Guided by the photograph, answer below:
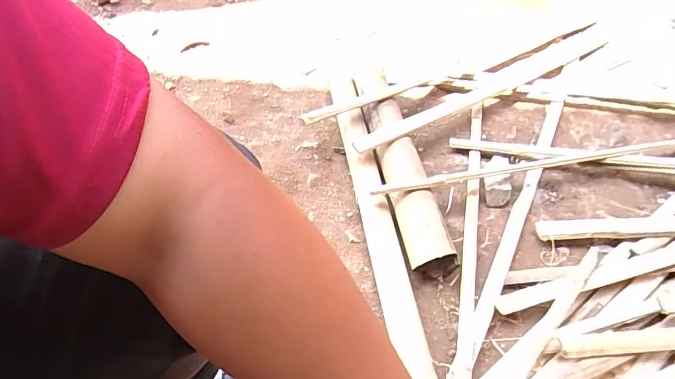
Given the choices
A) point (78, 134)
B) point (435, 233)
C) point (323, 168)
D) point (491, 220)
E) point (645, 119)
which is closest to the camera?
point (78, 134)

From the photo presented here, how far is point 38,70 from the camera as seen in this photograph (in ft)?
0.519

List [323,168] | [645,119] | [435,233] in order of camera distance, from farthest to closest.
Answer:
[645,119], [323,168], [435,233]

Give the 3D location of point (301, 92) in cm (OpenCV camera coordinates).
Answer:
(-8.6, -22.5, 103.0)

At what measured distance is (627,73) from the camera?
1129 mm

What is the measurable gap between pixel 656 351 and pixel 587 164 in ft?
1.217

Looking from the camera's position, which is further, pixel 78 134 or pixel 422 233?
pixel 422 233

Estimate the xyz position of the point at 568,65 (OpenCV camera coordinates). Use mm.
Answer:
(547, -300, 1137)

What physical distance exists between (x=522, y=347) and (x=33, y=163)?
64.9 centimetres

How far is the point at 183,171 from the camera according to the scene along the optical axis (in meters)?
0.202

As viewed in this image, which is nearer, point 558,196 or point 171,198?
point 171,198

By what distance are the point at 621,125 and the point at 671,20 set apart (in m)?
0.494

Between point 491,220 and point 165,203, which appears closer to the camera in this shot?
point 165,203

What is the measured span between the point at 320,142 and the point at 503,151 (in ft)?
1.146

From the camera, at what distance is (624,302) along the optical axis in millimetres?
698

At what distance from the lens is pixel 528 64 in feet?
3.772

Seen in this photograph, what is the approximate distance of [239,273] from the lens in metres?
0.213

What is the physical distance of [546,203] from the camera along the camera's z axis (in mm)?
844

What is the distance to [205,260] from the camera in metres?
0.211

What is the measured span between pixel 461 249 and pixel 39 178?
0.687 meters

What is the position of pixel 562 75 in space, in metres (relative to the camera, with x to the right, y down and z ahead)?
(0.516, -0.265, 1.100)

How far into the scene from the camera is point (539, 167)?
83.0 centimetres

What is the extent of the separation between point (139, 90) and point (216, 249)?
81 millimetres
